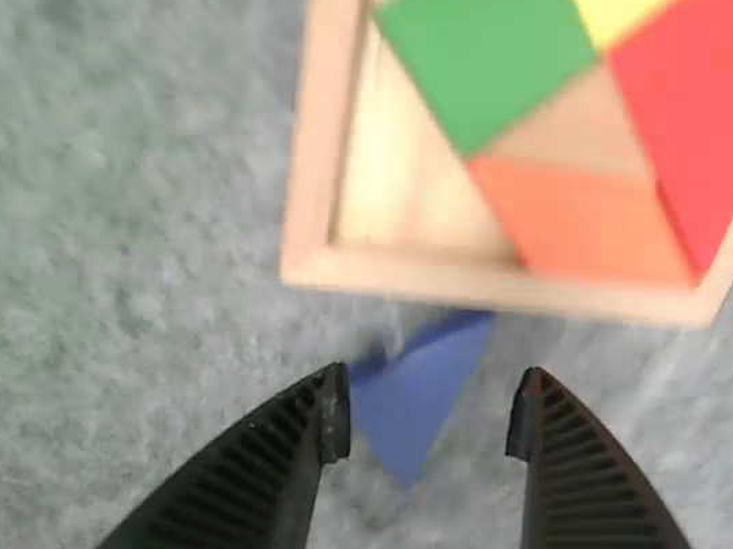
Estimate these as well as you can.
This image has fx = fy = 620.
Say how far the point at x=301, y=78 is from the point at x=175, y=119. Give it in inches.
Answer: 1.2
hey which is further back, the point at x=544, y=443 or the point at x=169, y=247
Answer: point at x=169, y=247
Compute the norm of the vector from the point at x=169, y=247 to the point at x=544, y=443. Give it in inches.
Answer: 4.0
Out of the point at x=175, y=119 and the point at x=507, y=472, which one is the farther away?
Answer: point at x=507, y=472
Could you estimate how far the point at x=301, y=78 is from the camera? Give it in inches.
Answer: 5.6
distance camera the point at x=177, y=222
Give it in inches.
Answer: 6.0
How much is the distance from the point at x=507, y=472 to the point at x=217, y=136? Give it in inches.
Answer: 6.0
